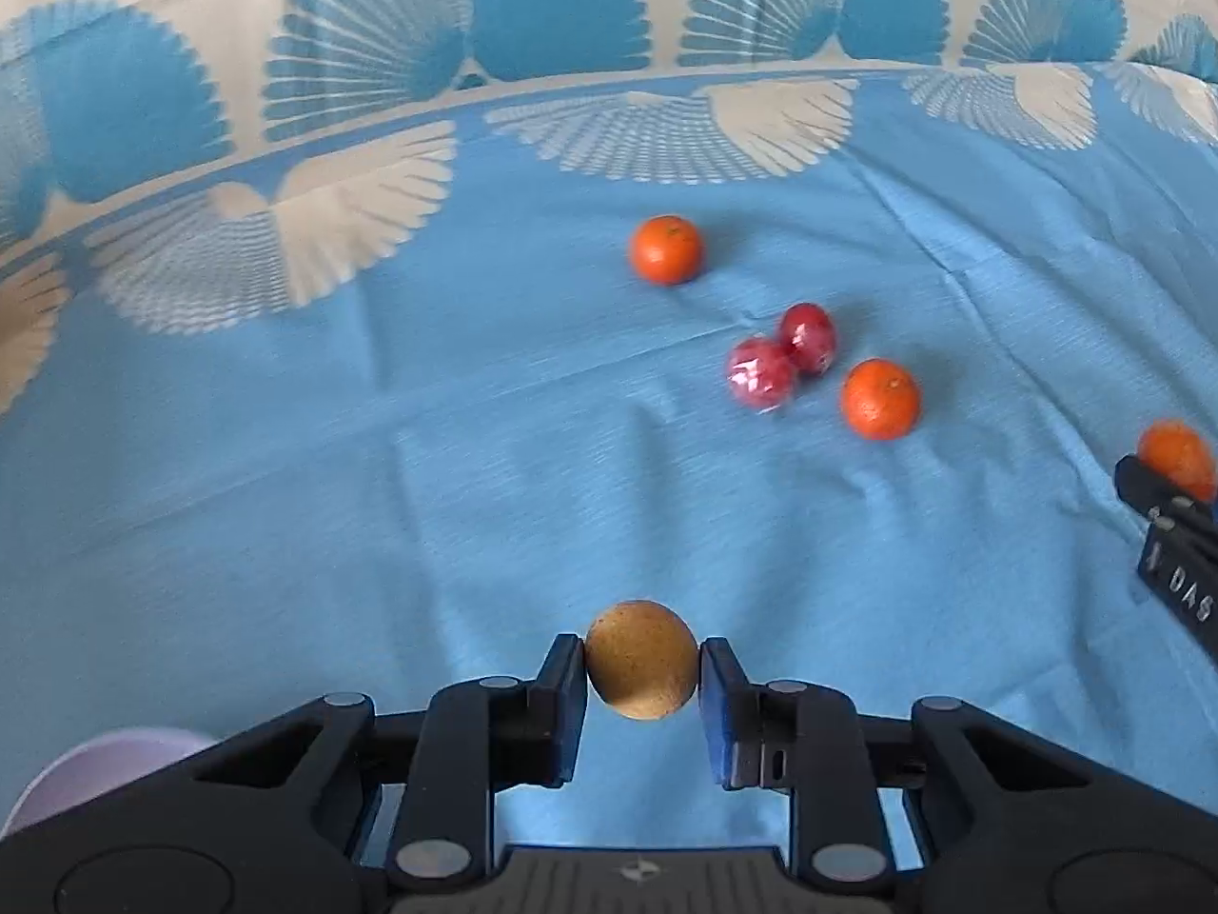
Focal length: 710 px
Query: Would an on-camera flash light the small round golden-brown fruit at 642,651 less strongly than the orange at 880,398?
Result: no
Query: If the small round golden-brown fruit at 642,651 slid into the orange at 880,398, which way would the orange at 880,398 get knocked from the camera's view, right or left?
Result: right
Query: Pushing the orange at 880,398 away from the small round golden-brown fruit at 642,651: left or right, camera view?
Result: right
